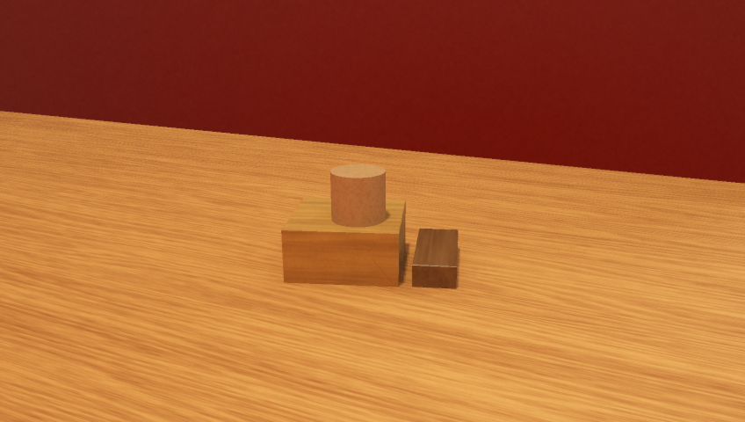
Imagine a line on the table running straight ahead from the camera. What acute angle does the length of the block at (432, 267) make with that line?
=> Around 7°.
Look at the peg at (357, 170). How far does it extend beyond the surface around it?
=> Around 0.028m.
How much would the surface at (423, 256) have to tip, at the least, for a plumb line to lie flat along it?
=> Around 90°.
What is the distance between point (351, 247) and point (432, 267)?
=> Around 0.045m.
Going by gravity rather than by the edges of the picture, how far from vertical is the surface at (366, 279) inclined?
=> Around 0°.
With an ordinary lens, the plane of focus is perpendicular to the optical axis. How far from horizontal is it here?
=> Around 72°.
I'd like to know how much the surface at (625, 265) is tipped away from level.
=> Around 0°.
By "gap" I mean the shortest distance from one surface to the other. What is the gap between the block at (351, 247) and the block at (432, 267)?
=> Around 0.007m.
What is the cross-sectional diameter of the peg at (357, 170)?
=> Around 0.031m.
